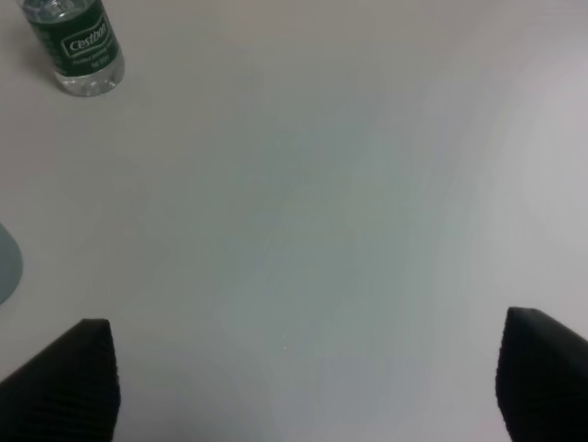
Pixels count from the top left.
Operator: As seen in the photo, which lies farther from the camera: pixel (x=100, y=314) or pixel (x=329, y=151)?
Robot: pixel (x=329, y=151)
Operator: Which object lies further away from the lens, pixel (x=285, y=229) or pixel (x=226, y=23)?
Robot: pixel (x=226, y=23)
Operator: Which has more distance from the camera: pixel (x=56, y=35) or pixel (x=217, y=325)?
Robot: pixel (x=56, y=35)
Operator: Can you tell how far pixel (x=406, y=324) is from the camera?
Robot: 13.7 inches
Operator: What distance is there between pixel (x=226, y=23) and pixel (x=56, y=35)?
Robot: 6.4 inches
